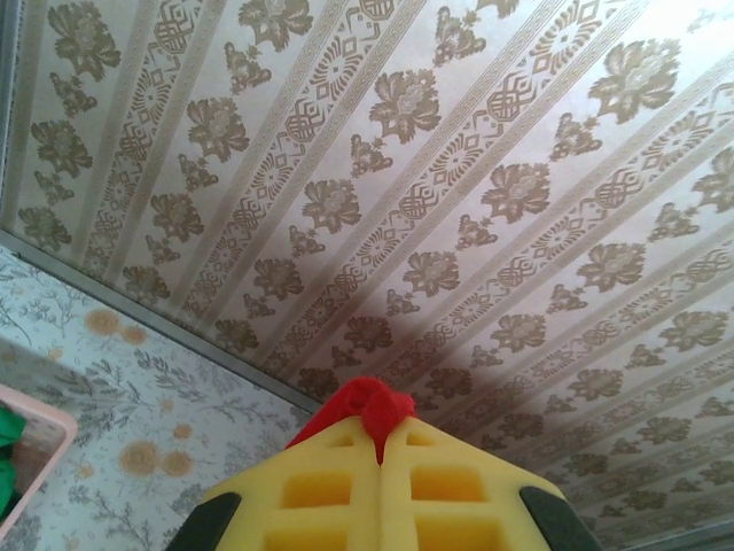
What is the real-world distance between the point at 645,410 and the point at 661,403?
23 mm

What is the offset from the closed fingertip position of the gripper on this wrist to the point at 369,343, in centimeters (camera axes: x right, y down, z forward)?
(-0.3, 5.8, 52.0)

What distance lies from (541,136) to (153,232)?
45.9 cm

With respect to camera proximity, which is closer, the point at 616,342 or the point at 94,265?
the point at 616,342

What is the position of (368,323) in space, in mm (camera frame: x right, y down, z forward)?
(-3, 62, 590)

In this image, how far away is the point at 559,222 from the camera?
0.461 metres

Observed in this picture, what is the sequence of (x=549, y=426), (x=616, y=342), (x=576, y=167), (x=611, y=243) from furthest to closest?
1. (x=549, y=426)
2. (x=616, y=342)
3. (x=611, y=243)
4. (x=576, y=167)

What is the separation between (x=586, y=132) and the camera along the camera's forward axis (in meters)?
0.403

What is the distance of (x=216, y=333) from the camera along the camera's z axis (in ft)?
2.130

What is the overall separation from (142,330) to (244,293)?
0.145 metres

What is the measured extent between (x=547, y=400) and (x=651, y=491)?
0.289m

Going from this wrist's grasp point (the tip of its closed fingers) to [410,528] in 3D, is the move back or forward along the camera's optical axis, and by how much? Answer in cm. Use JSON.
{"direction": "back", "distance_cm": 3.8}

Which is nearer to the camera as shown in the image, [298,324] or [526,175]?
[526,175]

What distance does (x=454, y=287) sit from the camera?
53.4cm

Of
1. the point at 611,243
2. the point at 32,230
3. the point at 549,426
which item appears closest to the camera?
the point at 611,243

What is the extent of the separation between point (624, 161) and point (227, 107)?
38.5 cm

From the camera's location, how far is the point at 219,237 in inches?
21.36

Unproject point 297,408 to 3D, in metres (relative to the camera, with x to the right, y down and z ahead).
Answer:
(-0.108, 0.194, 0.656)

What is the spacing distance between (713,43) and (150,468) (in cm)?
66.8

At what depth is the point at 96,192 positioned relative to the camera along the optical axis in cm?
52.9

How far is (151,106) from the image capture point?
453 mm

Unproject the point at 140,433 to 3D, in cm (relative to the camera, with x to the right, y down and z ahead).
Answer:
(-26.7, 18.2, 51.3)

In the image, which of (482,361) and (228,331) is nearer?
(482,361)

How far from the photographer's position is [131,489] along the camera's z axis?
1.552 ft

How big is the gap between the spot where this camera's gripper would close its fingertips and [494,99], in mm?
377

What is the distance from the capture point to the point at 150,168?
49.8 cm

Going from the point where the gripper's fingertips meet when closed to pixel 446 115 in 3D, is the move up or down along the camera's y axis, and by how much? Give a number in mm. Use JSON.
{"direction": "up", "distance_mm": 184}
